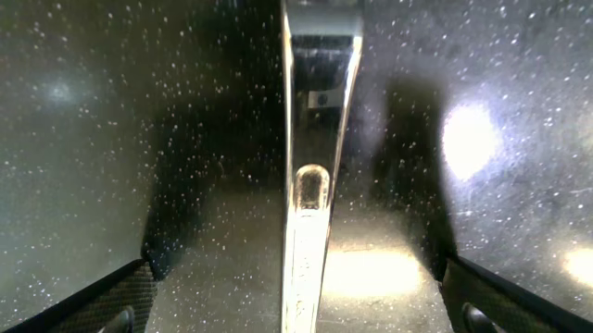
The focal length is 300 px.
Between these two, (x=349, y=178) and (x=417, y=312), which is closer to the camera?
(x=349, y=178)

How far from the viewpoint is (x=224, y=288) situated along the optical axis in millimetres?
100

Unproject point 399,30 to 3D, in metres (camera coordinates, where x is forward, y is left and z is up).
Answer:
(0.069, -0.025, 0.032)

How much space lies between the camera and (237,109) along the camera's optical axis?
7.5cm

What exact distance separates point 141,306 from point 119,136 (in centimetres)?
5.5

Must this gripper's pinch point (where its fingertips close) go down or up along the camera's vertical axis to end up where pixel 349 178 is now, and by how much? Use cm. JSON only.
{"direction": "up", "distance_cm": 3.3}

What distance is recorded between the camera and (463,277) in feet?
0.27

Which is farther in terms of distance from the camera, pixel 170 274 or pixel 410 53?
pixel 170 274

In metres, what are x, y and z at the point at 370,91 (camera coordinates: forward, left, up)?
(0.074, -0.020, 0.019)

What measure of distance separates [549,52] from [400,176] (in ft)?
0.14

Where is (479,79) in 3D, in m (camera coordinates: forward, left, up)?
(0.071, -0.045, 0.021)

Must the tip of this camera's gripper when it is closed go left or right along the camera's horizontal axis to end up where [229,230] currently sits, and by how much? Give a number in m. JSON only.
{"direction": "left", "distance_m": 0.019}

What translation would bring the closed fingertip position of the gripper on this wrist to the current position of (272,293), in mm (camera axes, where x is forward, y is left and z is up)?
(4, 6, -7)

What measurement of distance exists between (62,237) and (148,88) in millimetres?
58

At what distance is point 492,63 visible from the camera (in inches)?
2.77

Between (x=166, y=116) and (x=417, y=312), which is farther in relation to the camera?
(x=417, y=312)

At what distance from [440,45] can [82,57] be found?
0.09 m

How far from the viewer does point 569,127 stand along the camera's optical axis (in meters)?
0.08

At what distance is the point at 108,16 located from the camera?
67 millimetres

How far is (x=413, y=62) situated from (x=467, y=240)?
5.8 cm

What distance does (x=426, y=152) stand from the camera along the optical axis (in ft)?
0.26

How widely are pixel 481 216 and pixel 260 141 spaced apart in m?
0.07

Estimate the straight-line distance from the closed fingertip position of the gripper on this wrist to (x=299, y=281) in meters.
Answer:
0.003

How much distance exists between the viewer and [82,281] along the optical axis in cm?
10.0

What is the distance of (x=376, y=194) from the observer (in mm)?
85
